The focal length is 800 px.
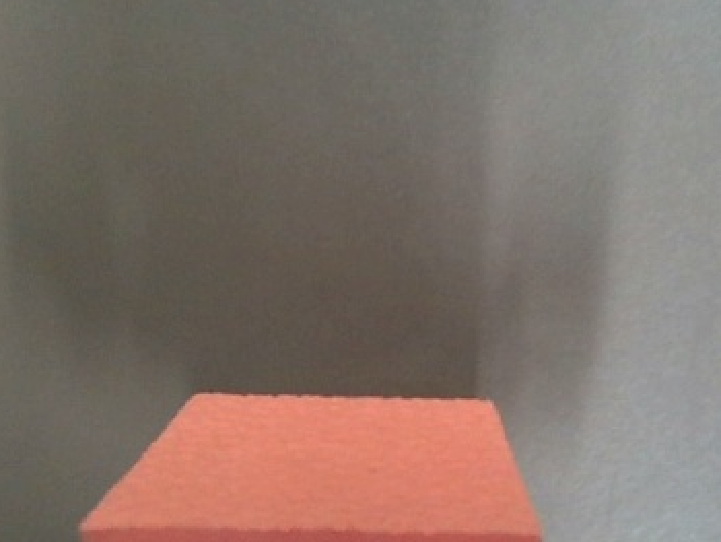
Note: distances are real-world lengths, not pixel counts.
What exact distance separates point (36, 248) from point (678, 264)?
0.158 metres

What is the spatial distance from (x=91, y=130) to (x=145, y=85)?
0.059 feet

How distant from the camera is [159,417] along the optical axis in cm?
20.6

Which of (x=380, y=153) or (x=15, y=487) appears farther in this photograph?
(x=15, y=487)

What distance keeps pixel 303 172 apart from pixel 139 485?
9.7cm

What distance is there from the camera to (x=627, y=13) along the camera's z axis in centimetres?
17.5

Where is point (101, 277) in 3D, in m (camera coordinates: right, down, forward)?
(-0.066, 0.002, 0.206)

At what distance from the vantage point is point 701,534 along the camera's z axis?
182 mm

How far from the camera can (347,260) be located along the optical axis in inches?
7.59

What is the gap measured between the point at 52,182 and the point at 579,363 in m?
0.138

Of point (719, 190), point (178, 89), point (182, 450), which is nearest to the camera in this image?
point (182, 450)

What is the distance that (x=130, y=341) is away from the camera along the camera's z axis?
0.676 feet

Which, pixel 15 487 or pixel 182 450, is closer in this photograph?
pixel 182 450

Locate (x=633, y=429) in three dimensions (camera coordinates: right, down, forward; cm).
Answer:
(6.4, 3.7, 18.3)

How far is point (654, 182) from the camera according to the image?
177 millimetres

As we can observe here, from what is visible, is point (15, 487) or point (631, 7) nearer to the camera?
point (631, 7)

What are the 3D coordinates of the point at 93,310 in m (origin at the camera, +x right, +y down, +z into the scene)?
(-0.068, 0.010, 0.207)

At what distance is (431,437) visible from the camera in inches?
5.26

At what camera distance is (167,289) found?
0.203 metres

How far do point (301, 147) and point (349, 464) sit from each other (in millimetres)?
92

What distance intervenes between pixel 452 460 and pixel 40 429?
134 mm

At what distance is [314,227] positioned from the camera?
194 mm

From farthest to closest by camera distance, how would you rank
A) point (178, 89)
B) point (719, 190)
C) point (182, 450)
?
point (178, 89)
point (719, 190)
point (182, 450)
